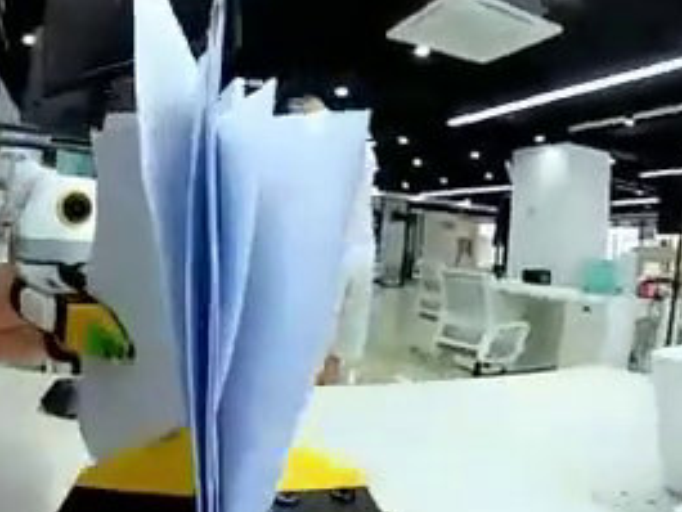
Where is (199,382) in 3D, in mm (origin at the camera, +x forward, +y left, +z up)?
(72, 19, -18)

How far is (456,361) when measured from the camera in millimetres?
3829

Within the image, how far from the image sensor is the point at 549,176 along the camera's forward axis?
5.624m

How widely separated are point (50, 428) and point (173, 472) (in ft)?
1.567

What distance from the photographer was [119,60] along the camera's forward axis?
2.989ft

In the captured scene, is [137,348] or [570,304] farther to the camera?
[570,304]

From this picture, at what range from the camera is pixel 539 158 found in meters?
5.656

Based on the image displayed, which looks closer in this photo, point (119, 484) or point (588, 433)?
point (119, 484)

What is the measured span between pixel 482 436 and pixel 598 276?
4.052m

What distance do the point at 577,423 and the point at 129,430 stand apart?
25.23 inches

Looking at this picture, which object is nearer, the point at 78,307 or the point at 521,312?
the point at 78,307

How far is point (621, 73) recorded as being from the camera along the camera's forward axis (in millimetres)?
4048

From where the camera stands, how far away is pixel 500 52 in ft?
12.225

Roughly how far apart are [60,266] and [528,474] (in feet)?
1.611

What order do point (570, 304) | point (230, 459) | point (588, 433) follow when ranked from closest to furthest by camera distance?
point (230, 459) < point (588, 433) < point (570, 304)

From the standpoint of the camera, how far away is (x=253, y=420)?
74mm

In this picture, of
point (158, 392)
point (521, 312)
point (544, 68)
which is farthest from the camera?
point (544, 68)

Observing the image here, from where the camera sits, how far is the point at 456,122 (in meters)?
5.411

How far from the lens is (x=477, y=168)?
5.759 meters

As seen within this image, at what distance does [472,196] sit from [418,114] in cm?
105.5

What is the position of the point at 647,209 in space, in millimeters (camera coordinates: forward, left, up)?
(6019, -3899, 435)

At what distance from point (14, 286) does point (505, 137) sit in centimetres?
606.9

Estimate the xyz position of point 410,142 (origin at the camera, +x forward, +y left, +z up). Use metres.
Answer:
(5.606, -0.754, 1.167)
